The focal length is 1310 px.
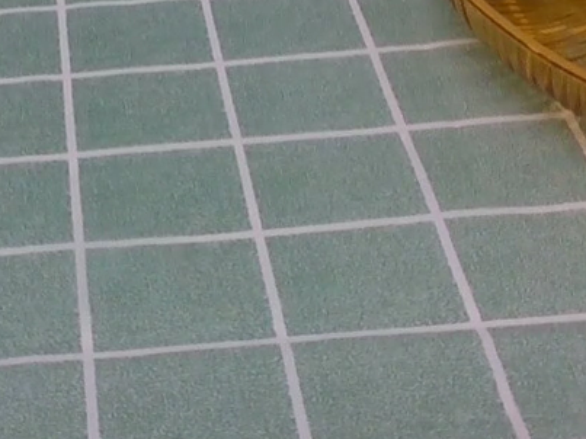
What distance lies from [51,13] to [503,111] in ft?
0.486

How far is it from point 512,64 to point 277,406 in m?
0.142

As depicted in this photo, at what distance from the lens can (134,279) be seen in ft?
1.117

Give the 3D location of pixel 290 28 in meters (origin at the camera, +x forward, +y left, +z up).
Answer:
(0.428, 0.001, 0.062)

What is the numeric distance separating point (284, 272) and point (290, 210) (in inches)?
0.97

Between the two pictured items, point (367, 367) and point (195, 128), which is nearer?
point (367, 367)

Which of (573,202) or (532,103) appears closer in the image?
(573,202)

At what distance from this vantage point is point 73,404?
0.308 m

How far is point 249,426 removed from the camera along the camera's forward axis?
308mm

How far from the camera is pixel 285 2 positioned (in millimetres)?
438

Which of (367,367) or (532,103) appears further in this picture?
(532,103)

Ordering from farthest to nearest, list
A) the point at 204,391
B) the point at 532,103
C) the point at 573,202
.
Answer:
the point at 532,103 > the point at 573,202 > the point at 204,391

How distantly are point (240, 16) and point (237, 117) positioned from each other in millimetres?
53

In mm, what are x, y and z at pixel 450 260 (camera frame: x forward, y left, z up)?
(353, -41, -11)

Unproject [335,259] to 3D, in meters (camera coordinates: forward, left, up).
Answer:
(0.350, -0.011, -0.011)

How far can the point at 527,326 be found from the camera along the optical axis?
33.7 centimetres

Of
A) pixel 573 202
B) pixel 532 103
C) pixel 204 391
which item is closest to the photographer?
pixel 204 391

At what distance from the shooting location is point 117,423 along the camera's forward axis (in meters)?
0.306

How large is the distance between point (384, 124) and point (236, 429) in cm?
12.3

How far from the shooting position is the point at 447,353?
32.9 centimetres

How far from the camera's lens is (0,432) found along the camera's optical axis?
0.301m

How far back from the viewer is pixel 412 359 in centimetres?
32.6
